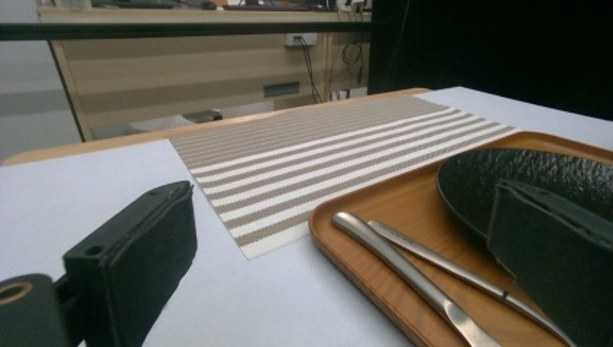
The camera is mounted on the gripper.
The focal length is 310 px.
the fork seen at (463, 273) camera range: 0.19 meters
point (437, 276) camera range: 0.20 meters
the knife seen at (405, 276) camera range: 0.19 meters
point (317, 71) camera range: 1.70 meters
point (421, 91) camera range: 0.71 meters
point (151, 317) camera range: 0.07 meters
